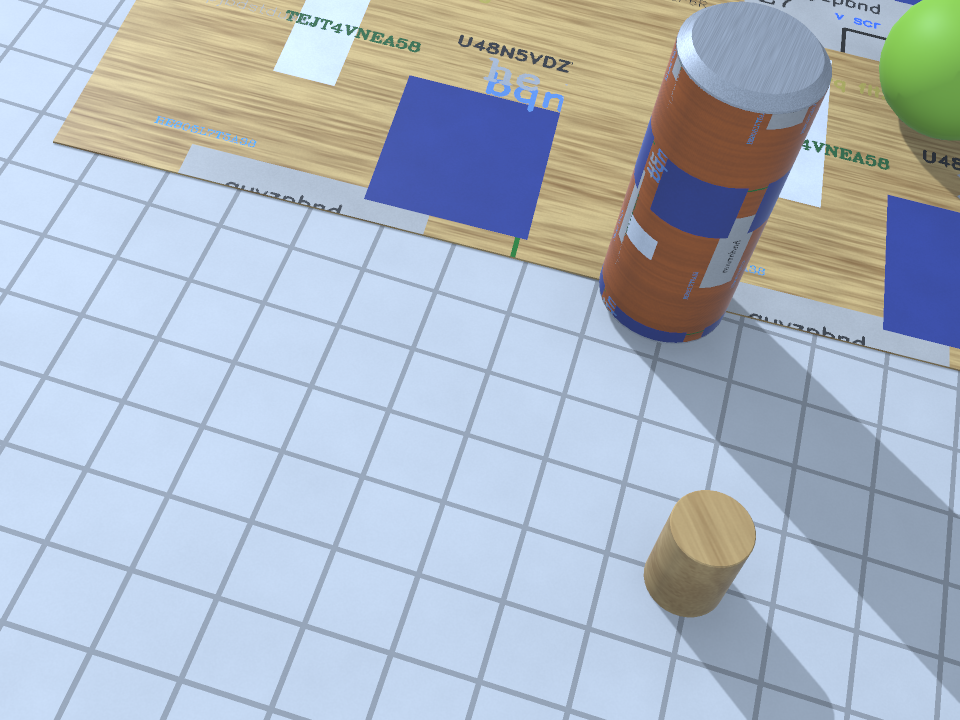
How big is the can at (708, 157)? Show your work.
Physical size ≈ 13.7 cm
Edges: (629, 330), (776, 9)
Size in the image = √((776 − 629)² + (330 − 9)²) = 353 px
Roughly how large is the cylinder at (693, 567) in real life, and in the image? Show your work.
Physical size ≈ 4.7 cm
Edges: (671, 612), (729, 496)
Size in the image = √((729 − 671)² + (612 − 496)²) = 130 px
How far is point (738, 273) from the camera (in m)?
0.505
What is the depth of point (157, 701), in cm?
42.2
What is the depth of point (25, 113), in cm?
56.1
